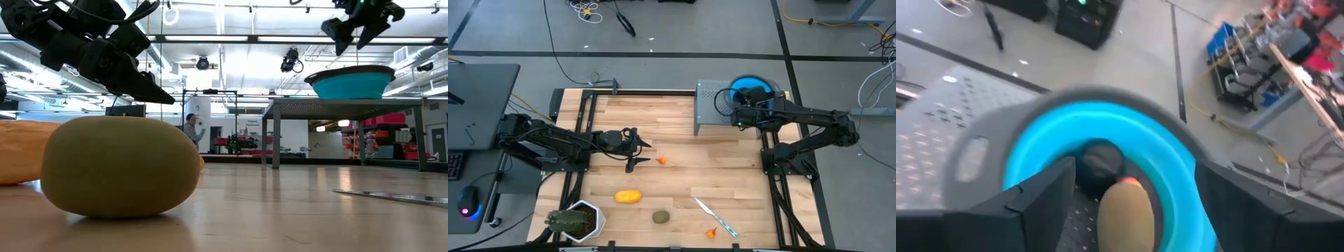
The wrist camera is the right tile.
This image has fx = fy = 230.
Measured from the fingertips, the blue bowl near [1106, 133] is 142 mm away.
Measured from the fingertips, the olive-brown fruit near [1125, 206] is 104 mm away.
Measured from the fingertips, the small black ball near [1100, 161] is 126 mm away.
